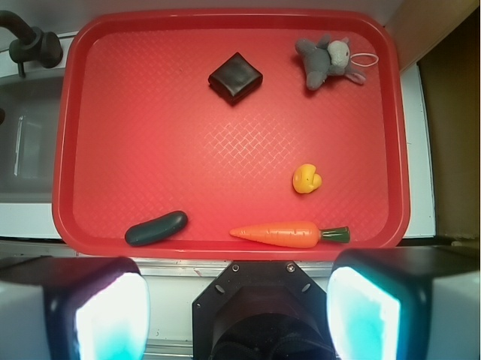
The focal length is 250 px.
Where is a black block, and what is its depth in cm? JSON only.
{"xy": [235, 77], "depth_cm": 28.3}
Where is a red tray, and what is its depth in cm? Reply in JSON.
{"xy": [150, 136], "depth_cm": 29.7}
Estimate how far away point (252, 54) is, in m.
0.307
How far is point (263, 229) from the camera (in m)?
0.266
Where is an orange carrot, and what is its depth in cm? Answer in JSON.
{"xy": [282, 235], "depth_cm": 26.0}
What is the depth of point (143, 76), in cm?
30.6
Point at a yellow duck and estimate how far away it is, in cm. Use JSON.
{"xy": [306, 178], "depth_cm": 26.9}
